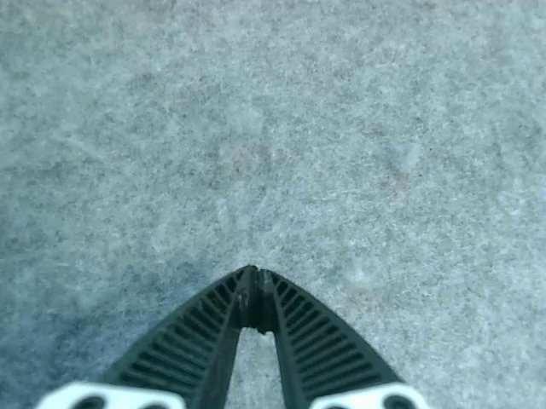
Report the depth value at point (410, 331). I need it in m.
0.152
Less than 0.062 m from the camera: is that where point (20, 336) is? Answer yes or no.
no
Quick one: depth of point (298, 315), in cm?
10.3
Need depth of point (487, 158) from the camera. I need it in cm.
18.0
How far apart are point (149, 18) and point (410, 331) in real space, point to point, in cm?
18.8
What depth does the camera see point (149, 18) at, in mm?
192
